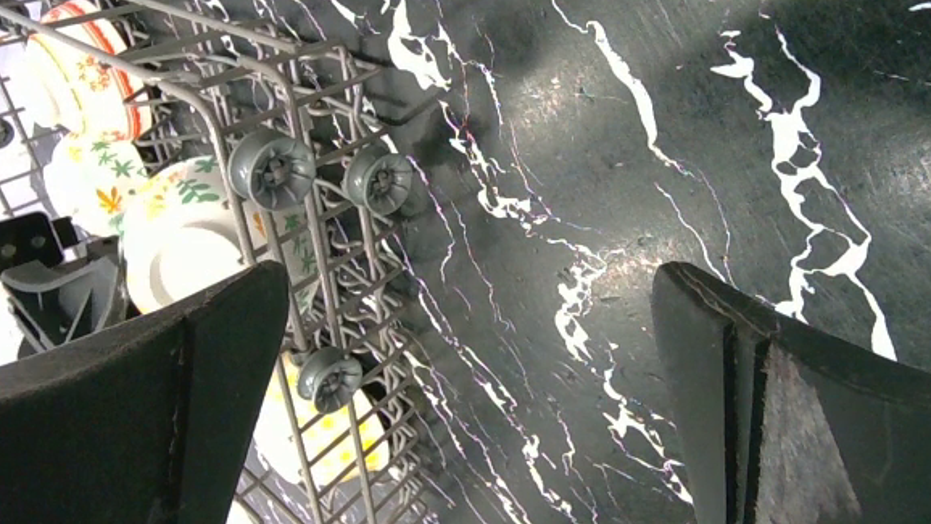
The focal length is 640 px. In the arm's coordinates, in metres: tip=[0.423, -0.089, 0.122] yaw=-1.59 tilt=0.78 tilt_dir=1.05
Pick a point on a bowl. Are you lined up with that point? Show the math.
Bowl: at (179, 241)
Going straight down, the gripper lands at: (676, 129)
Offset right in the image ≈ -0.214 m
Offset up in the image ≈ -0.095 m
Image right, in the arm's axes = (cos(yaw), sin(yaw)) = (cos(-1.59), sin(-1.59)) = (-0.019, -1.000)
Image up, in the arm's axes = (-sin(yaw), cos(yaw)) = (1.000, -0.019)
Move = offset right × image right + offset up × image up = -0.214 × (-0.019, -1.000) + (-0.095) × (1.000, -0.019) = (-0.091, 0.216) m
Target = tip + move = (0.423, -0.089) + (-0.091, 0.216) = (0.332, 0.127) m
Length of the move = √((-0.091)² + 0.216²) = 0.234 m
Lined up (within 0.02 m)? 0.234 ≥ 0.02, so no
